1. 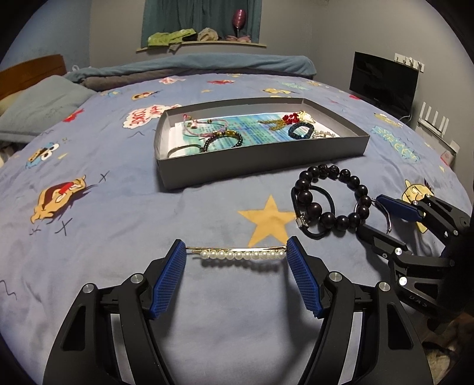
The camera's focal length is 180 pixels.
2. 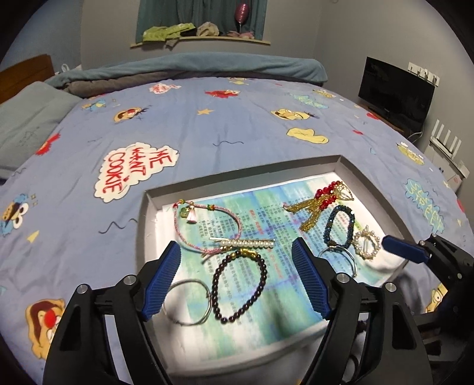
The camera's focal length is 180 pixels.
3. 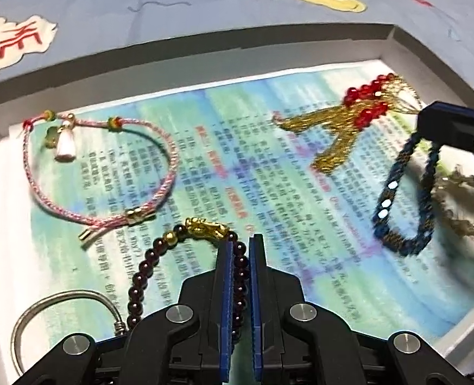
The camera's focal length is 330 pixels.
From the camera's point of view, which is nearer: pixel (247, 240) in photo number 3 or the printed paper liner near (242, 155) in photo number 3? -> pixel (247, 240) in photo number 3
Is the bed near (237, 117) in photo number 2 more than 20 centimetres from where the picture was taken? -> yes
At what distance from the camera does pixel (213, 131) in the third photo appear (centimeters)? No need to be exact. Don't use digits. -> seventeen centimetres
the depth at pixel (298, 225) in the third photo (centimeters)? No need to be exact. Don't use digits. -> fifteen centimetres
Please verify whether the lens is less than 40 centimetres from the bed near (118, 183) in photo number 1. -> yes
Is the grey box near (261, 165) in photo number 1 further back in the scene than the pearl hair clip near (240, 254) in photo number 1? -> yes
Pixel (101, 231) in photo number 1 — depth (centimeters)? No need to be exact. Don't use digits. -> twelve centimetres
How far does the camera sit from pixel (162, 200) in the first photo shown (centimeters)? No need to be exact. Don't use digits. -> sixteen centimetres
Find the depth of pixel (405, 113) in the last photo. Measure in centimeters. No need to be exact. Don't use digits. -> twenty centimetres
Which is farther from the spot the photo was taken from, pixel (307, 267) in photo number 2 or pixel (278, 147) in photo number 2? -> pixel (278, 147) in photo number 2
